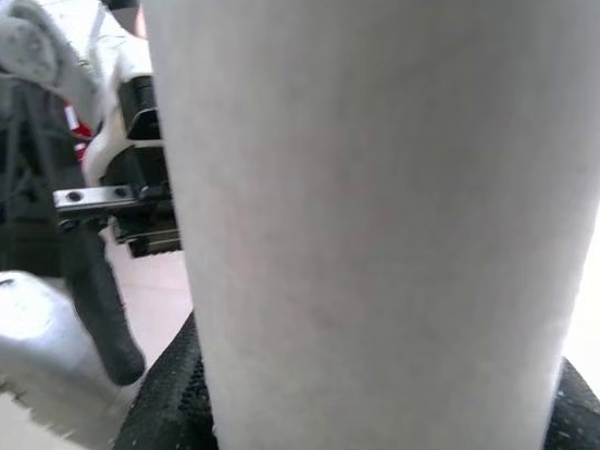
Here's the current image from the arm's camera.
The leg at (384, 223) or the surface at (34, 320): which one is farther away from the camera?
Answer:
surface at (34, 320)
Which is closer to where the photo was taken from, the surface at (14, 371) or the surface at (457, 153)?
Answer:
surface at (457, 153)
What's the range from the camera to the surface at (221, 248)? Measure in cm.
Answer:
5.0
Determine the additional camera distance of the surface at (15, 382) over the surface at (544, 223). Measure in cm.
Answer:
23.9
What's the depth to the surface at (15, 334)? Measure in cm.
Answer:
28.0
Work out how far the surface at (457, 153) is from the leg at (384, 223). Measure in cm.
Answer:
0.9
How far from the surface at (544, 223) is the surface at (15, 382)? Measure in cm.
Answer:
33.0
